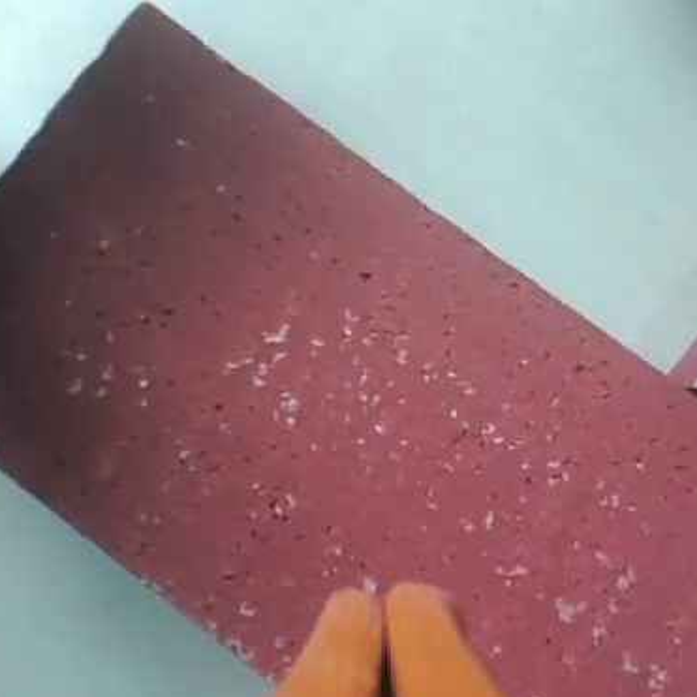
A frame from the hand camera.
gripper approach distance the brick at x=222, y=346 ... 0.120 m
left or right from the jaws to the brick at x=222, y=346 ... Left
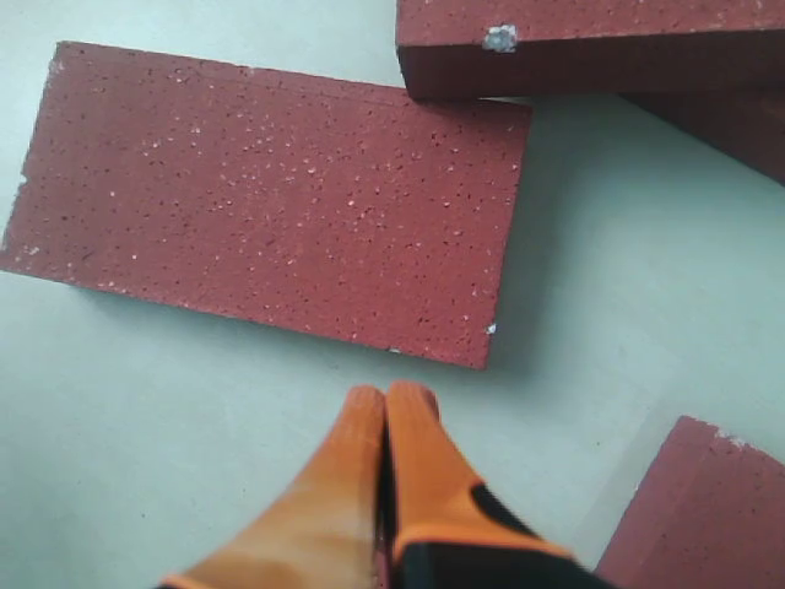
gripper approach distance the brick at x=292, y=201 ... 0.168 m
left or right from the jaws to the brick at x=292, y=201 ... Left
